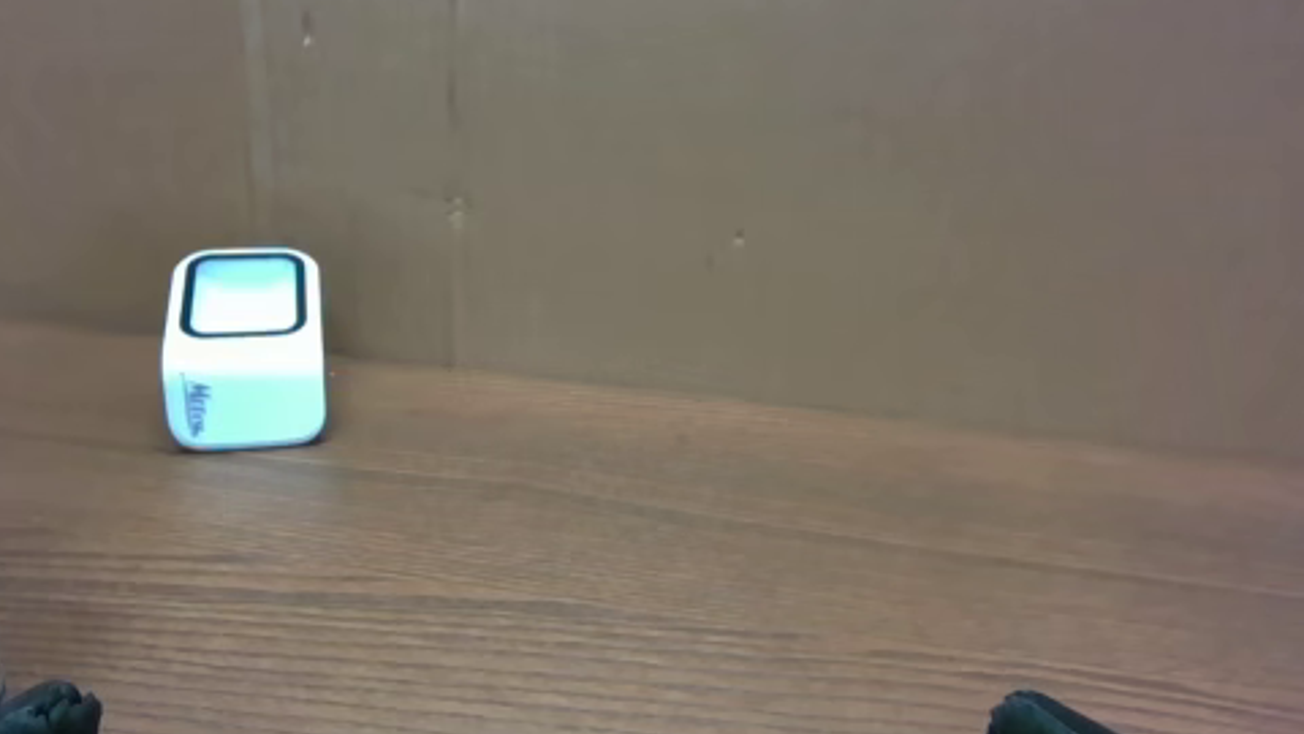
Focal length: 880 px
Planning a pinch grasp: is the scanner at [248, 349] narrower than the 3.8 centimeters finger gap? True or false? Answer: false
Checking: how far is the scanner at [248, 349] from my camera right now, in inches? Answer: The scanner at [248, 349] sits about 20.0 inches away.
